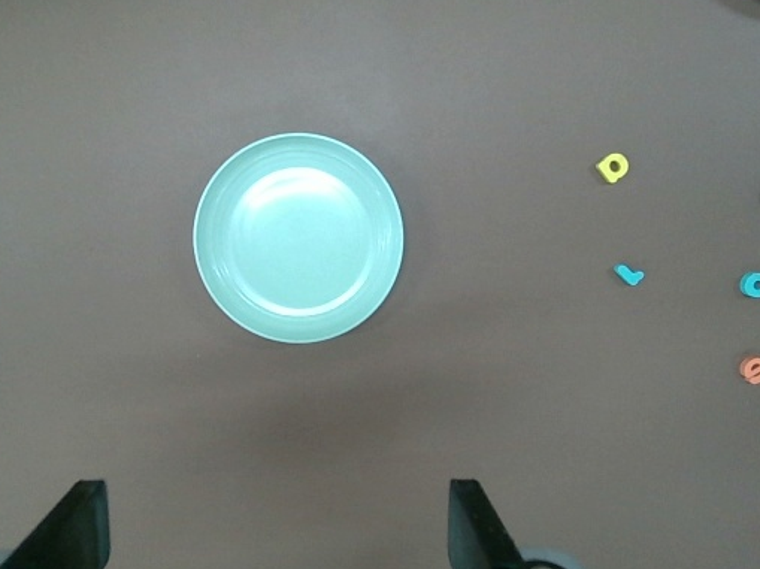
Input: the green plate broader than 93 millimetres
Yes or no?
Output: yes
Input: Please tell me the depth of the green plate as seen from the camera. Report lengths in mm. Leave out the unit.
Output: 558
